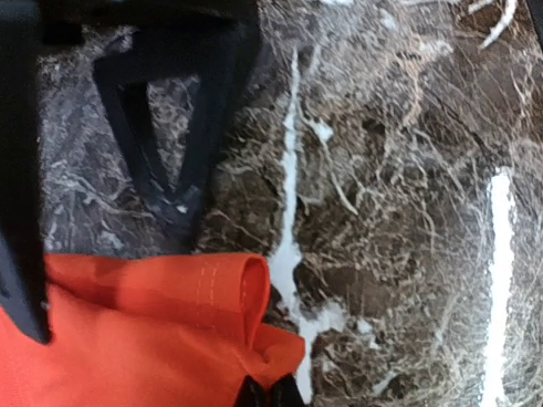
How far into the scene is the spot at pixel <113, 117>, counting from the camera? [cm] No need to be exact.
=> 13 cm.
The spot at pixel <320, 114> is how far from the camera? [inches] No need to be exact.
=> 6 in.
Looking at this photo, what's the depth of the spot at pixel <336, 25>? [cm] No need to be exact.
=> 17 cm.
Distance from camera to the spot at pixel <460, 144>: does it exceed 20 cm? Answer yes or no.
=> No.
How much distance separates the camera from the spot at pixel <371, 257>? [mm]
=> 134 mm.
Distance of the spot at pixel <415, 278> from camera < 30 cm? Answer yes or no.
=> Yes.
